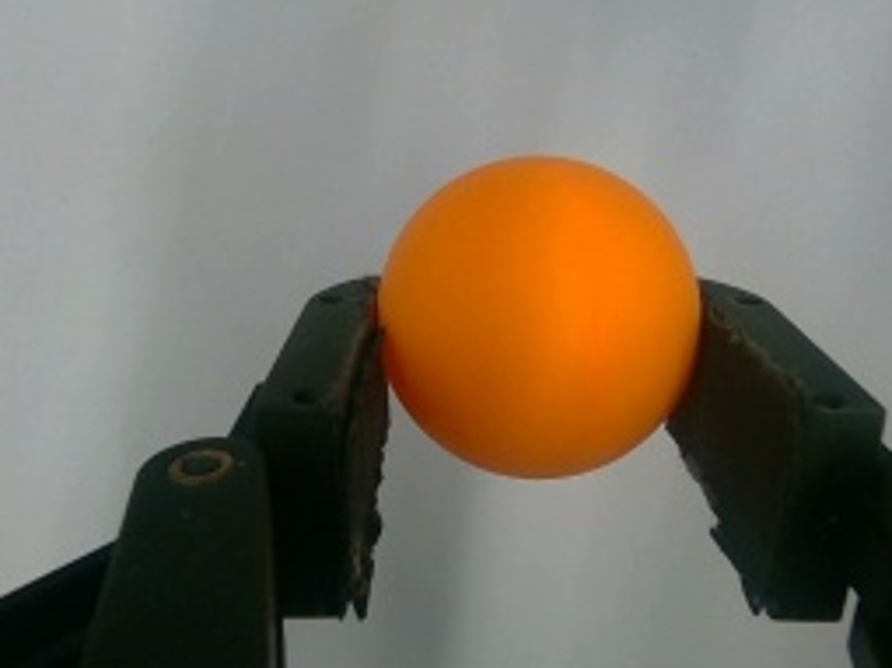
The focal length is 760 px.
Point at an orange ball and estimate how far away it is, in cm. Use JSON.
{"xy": [540, 302], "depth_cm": 7.4}
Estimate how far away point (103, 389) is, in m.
0.23
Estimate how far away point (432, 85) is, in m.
0.22
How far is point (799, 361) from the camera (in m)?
0.07
